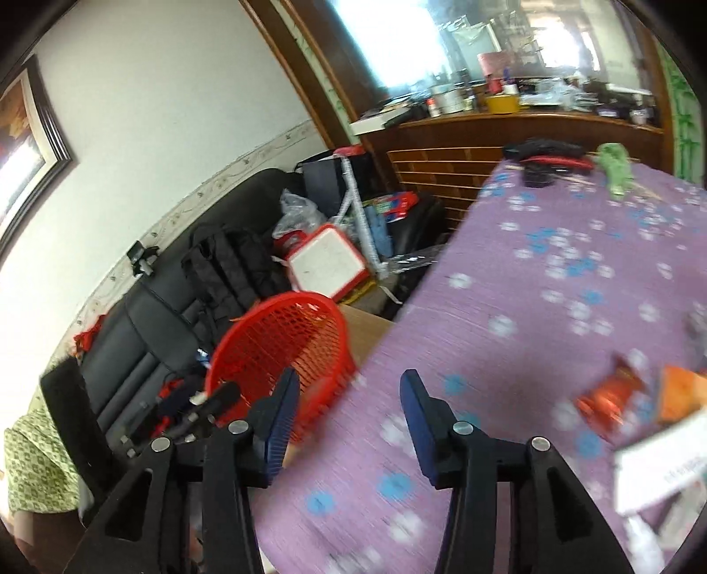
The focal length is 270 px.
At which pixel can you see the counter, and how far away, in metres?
(552,287), 0.240 metres

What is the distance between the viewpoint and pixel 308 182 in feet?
3.512

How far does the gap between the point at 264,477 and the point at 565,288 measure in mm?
322

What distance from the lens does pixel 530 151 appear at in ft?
1.310

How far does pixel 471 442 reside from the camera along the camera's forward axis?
0.068m

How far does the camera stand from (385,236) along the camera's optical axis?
92.3 centimetres

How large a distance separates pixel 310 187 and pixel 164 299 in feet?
2.539

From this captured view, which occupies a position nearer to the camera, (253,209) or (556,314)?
(556,314)

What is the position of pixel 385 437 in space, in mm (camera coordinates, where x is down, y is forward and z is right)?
(118, 218, 32)

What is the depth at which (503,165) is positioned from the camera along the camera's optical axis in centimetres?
46.6

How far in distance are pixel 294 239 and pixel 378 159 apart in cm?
54.6

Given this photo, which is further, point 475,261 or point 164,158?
point 164,158

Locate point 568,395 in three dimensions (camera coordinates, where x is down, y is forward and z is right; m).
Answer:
(0.077, 0.164, 0.187)

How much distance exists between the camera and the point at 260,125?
1.188 meters

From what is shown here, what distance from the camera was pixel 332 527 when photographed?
0.556 ft

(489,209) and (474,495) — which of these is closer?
(474,495)

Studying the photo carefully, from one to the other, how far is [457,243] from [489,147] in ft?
1.922

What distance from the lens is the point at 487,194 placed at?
0.415m
